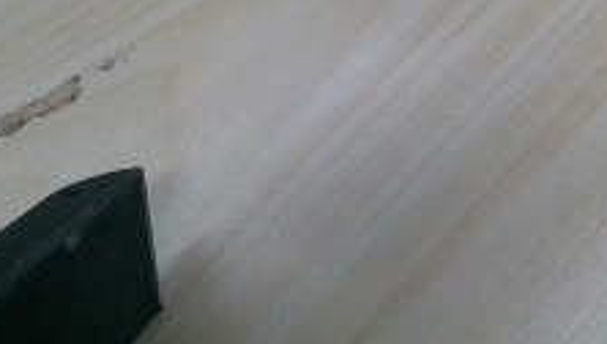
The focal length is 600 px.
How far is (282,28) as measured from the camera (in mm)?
123

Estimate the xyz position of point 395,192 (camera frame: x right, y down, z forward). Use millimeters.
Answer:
(17, 4, 106)

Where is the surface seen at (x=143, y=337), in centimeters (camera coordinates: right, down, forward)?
(-2.5, 2.7, 10.1)

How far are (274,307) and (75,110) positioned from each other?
2.19 inches

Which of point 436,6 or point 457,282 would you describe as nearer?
point 457,282

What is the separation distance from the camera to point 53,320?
67 mm

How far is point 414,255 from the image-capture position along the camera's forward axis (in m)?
0.100

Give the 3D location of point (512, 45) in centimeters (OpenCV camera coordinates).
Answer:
(4.2, -2.6, 11.5)

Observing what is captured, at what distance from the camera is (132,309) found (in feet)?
0.279

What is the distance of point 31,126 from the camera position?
4.73 inches

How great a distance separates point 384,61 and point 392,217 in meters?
0.033

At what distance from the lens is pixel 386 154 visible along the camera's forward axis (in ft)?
0.357

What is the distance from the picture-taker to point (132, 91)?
12.1 cm

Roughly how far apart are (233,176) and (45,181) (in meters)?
0.034

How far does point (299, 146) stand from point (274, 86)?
14 millimetres

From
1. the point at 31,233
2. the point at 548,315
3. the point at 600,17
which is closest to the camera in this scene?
the point at 31,233

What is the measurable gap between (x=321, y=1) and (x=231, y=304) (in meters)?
0.064

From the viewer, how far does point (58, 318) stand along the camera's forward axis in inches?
2.69

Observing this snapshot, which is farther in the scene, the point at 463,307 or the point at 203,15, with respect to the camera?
the point at 203,15

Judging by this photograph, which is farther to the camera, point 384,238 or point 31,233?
point 384,238

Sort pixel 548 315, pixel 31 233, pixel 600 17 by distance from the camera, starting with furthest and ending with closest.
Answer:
pixel 600 17 → pixel 548 315 → pixel 31 233

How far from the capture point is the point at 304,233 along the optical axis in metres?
0.105

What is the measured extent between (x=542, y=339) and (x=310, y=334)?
0.037 metres
